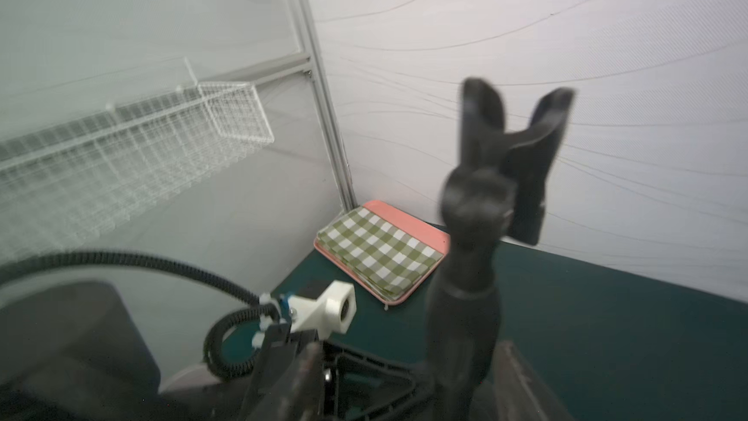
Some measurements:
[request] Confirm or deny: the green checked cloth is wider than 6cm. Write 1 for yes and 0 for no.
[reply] 1
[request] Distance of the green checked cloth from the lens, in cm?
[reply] 66.6cm
